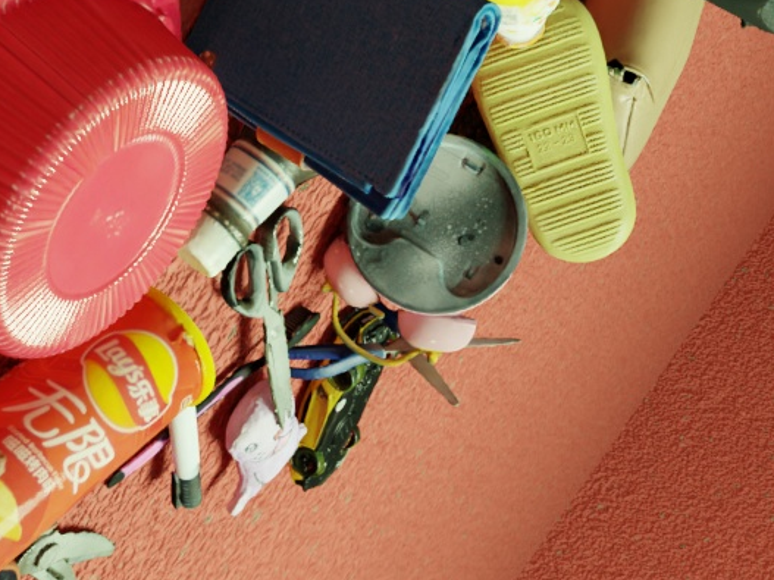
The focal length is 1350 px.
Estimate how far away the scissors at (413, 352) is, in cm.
91.4
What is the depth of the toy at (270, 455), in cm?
91.4
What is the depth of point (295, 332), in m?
0.843
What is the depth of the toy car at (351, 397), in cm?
101.3
